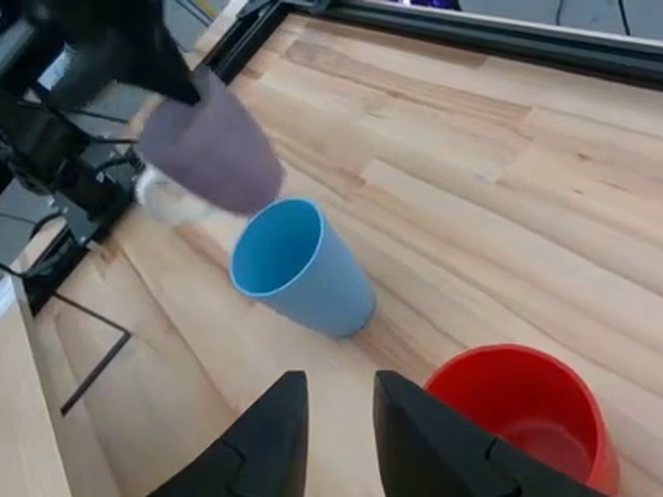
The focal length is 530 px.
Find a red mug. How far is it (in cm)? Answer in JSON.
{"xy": [504, 384], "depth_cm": 28.4}
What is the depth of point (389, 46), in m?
0.571
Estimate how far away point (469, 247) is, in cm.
39.9
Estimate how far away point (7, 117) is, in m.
0.606
